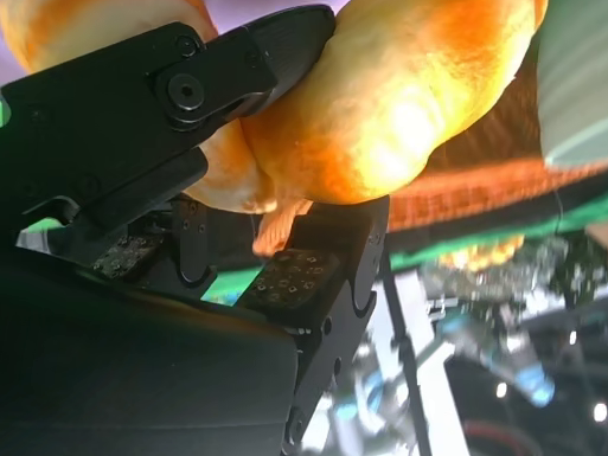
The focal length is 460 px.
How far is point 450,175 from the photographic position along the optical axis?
255 mm

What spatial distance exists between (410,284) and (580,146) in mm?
1889

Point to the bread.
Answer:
(411, 72)

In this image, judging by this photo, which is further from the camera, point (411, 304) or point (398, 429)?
point (411, 304)

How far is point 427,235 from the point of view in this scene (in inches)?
39.55

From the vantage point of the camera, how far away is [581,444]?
16.441 feet

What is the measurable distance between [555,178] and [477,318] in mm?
1238

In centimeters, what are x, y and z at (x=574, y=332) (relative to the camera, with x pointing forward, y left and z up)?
(518.4, -302.6, -116.6)

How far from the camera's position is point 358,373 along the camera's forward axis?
5.093 ft

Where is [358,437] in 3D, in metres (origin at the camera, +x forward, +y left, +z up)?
(1.737, -0.203, -0.781)

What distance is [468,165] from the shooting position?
0.260 m

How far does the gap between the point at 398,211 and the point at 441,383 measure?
183.2 centimetres

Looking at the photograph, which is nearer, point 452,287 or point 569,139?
point 569,139

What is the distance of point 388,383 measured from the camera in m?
1.760

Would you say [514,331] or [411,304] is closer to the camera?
[514,331]

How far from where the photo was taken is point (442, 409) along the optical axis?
2035 mm

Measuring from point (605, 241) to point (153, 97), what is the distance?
9.034ft

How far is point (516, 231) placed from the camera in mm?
1087
